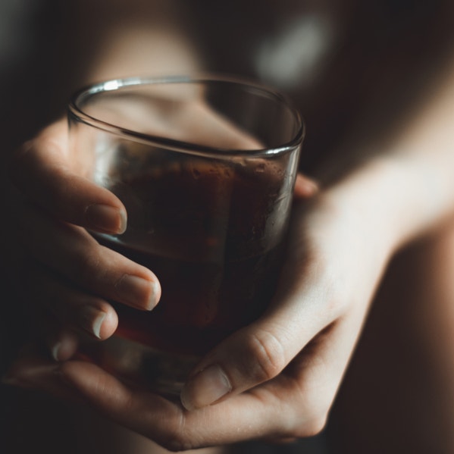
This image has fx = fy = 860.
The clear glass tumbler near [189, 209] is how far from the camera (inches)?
10.7

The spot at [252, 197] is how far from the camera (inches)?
10.6

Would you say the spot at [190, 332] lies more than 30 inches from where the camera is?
no

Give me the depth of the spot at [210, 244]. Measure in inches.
10.7

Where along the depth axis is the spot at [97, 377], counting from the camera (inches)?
11.6

